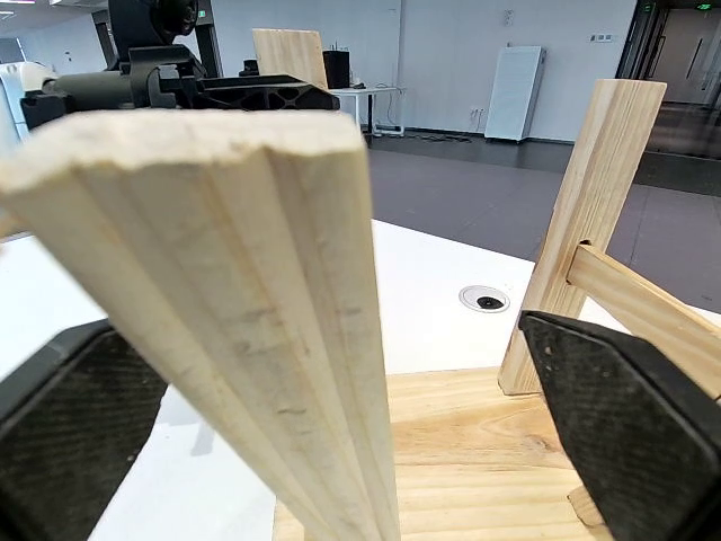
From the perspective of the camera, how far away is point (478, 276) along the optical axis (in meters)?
0.464

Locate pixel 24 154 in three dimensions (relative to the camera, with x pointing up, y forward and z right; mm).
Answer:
(15, 37, -37)

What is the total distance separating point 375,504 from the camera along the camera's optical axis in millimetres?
93

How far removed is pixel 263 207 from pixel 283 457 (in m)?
0.053

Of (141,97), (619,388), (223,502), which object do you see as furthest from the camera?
(223,502)

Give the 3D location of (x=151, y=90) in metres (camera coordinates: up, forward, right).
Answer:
(0.092, 0.156, -0.094)

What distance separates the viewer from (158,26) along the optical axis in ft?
0.578

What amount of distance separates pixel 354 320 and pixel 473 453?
0.654 feet

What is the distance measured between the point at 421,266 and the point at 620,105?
334 millimetres

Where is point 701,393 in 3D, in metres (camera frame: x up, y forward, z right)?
(-0.017, 0.055, 0.056)

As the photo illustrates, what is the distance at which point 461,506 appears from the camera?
19.0cm

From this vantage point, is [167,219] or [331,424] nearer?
[167,219]

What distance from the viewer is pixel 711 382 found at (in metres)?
0.128

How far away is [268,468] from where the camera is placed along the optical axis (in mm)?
74

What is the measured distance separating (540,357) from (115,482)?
102mm

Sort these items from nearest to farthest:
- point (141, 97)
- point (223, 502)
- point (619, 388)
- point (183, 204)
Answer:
1. point (183, 204)
2. point (619, 388)
3. point (141, 97)
4. point (223, 502)

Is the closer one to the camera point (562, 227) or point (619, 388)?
point (619, 388)

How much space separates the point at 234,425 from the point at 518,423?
0.734 ft

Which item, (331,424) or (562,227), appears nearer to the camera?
(331,424)

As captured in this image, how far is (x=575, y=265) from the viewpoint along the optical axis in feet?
0.654

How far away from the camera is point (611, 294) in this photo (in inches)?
6.96

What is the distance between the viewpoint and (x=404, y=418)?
23.7 centimetres

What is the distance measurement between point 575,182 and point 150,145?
211 mm
